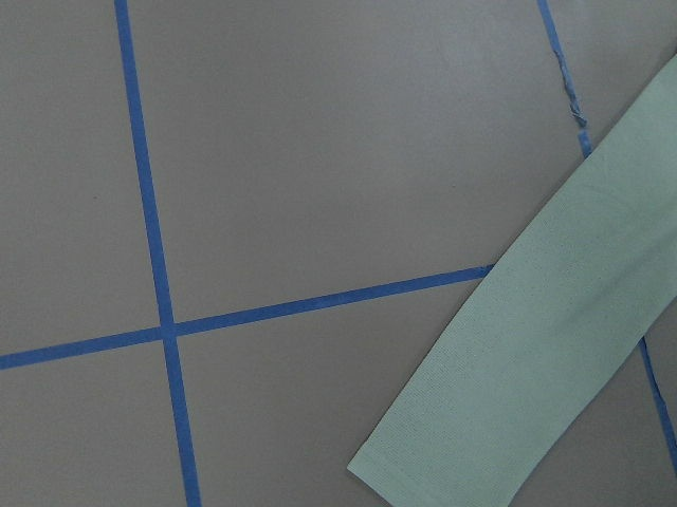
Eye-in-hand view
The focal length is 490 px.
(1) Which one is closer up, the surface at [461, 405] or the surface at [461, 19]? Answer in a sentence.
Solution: From the camera's viewpoint, the closer of the surface at [461, 405] and the surface at [461, 19] is the surface at [461, 405].
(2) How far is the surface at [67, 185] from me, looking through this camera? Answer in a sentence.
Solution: Relative to the camera, the surface at [67, 185] sits at a depth of 15.0 inches.
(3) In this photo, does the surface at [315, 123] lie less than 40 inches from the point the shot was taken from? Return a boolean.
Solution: true
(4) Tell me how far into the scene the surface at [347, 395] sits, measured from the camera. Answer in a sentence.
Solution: The camera depth at the surface at [347, 395] is 15.4 inches.
